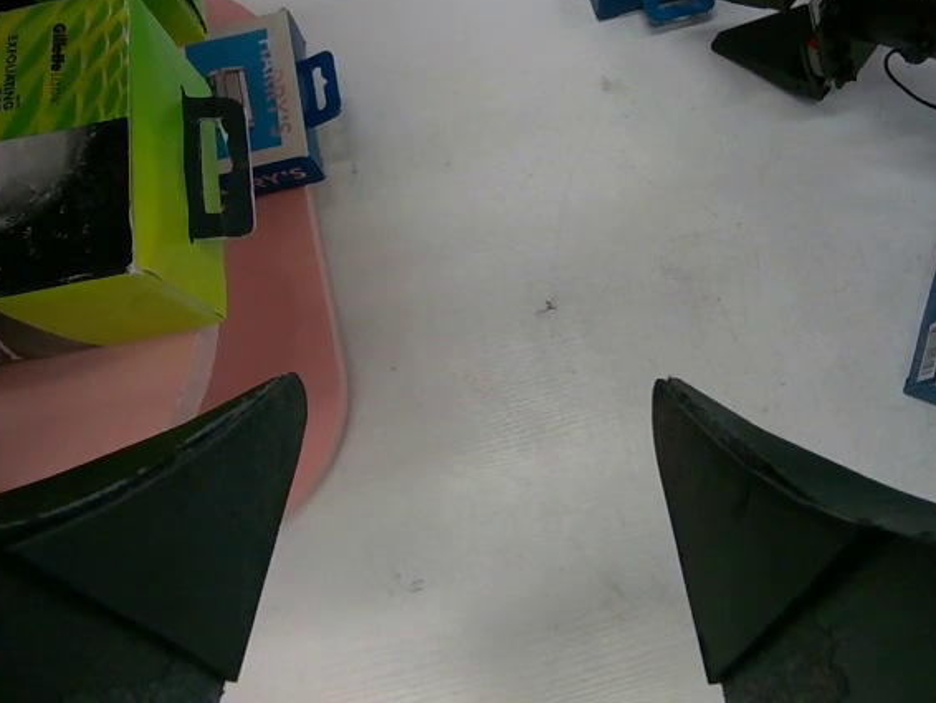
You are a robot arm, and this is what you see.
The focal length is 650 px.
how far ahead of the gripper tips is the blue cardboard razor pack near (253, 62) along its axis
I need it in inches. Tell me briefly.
That'd be 11.9 inches.
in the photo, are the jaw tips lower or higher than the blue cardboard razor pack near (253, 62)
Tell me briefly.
In the photo, the jaw tips appear lower than the blue cardboard razor pack near (253, 62).
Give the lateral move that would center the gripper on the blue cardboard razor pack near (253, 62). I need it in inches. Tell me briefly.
Something like 6.2 inches left.
